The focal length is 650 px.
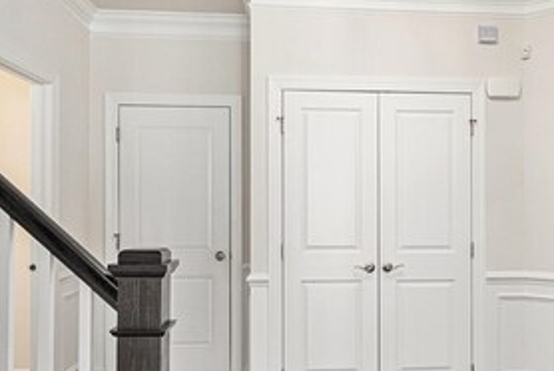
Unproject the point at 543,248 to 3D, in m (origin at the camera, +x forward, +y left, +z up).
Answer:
(3.80, -1.63, -0.38)

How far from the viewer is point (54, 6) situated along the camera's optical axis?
4.01 m

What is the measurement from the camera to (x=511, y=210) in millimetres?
3917

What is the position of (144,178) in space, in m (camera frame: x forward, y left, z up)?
(4.66, 0.91, 0.04)

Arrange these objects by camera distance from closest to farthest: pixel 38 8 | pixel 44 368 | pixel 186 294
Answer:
pixel 44 368, pixel 38 8, pixel 186 294

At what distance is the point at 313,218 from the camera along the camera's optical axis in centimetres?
391

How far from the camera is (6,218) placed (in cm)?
167

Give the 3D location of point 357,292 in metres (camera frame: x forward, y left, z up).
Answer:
(3.88, -0.50, -0.65)

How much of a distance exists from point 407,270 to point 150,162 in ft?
6.44

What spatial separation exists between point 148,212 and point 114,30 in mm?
1266

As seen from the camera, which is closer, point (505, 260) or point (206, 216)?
point (505, 260)

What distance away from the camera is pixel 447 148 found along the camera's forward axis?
3933 millimetres

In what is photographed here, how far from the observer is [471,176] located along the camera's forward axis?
154 inches

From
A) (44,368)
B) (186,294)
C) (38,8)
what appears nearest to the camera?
(44,368)

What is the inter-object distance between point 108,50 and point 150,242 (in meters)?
1.35

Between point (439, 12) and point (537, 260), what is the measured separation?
164cm

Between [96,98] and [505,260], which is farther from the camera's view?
[96,98]

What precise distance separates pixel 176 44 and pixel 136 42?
27 centimetres

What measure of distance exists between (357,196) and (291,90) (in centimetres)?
75

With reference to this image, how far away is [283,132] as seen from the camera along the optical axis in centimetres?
393

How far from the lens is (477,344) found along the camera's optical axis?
3846mm

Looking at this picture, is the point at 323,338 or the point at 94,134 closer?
the point at 323,338

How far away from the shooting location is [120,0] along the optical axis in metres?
4.41
